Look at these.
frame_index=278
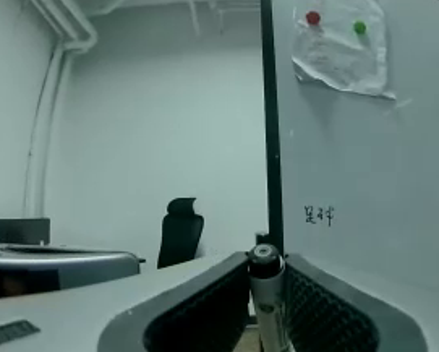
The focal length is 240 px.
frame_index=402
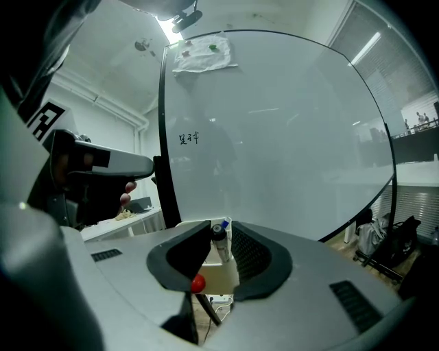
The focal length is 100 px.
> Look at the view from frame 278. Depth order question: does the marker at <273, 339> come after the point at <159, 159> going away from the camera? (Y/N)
N.
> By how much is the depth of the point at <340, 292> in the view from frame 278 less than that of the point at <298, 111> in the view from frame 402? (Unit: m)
0.13 m.
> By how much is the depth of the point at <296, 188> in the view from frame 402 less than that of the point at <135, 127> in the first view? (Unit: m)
2.07 m.
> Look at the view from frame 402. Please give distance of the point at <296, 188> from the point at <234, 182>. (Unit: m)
Around 0.14 m.
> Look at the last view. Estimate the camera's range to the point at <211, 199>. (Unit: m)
Around 0.22 m.
